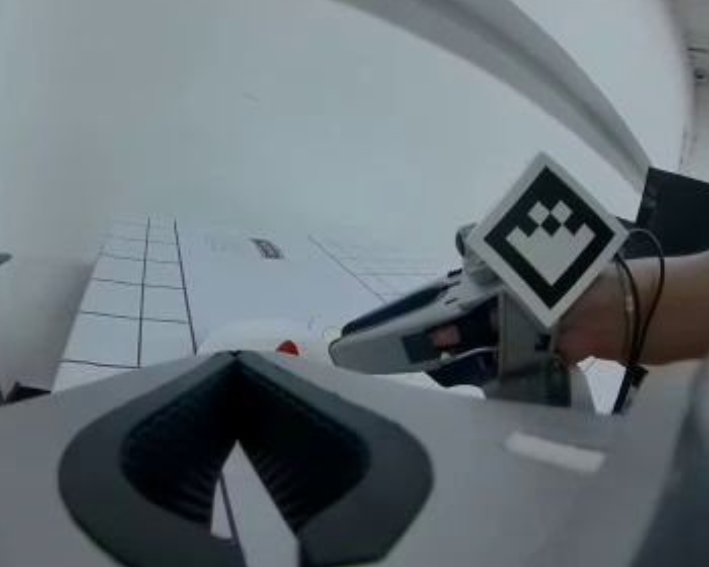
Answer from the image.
Prompt: Could you estimate how far the point at x=355, y=53 is from the camera in millimeters? Tell me briefly.
Response: It's 627 mm away.

Prompt: Work out how far the point at x=106, y=71 is from the camera's viewpoint. Give it in millimeters. Tell me briefly.
Response: I'd estimate 365 mm.

Prompt: depth from camera for the plate at pixel x=240, y=339
Give it in millimeters. Tell me briefly.
Response: It's about 287 mm away.

Prompt: what is distance of the point at x=94, y=316 to the camera
Give it in millimeters. Tell me briefly.
Response: It's about 223 mm away.

